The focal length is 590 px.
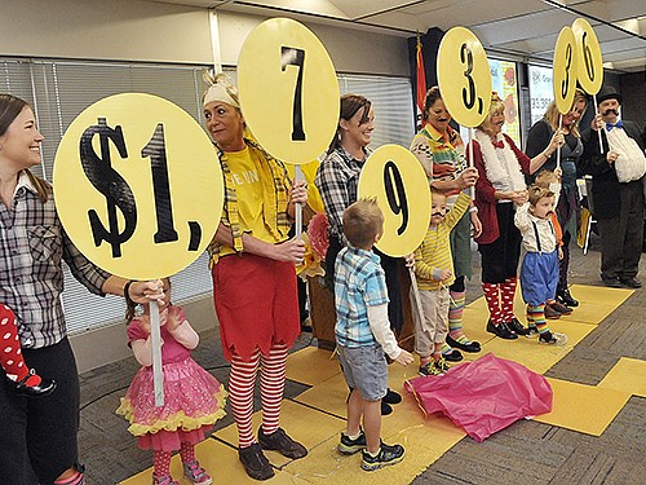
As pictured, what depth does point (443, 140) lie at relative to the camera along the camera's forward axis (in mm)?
3113

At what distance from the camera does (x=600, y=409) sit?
2.66 m

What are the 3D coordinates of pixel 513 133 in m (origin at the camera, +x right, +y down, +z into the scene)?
(2.60, -1.48, 8.23)

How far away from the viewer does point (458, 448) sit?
2.39m

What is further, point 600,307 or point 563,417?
point 600,307

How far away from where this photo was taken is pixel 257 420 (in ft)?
8.92

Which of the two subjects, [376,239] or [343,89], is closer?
[376,239]

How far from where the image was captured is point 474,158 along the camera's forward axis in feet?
11.2

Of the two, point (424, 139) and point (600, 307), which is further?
point (600, 307)

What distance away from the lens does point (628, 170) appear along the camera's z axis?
4.36 m

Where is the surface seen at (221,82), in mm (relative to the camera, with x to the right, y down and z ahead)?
(-357, -563, 2071)

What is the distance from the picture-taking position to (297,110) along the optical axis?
200 centimetres

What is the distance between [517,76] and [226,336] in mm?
7226

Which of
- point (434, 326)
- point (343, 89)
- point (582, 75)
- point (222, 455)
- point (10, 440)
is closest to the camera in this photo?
point (10, 440)

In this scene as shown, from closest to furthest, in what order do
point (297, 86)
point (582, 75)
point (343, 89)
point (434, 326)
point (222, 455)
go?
1. point (297, 86)
2. point (222, 455)
3. point (434, 326)
4. point (582, 75)
5. point (343, 89)

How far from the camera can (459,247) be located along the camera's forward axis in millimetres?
3300

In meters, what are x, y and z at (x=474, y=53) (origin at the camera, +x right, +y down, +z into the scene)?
(0.72, -0.90, 2.85)

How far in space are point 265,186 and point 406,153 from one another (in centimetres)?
67

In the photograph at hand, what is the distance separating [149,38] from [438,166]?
2.13m

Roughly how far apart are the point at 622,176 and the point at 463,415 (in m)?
2.72

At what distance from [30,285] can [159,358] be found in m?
0.41

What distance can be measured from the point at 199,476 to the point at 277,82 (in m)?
1.45

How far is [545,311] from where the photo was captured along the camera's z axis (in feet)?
13.4
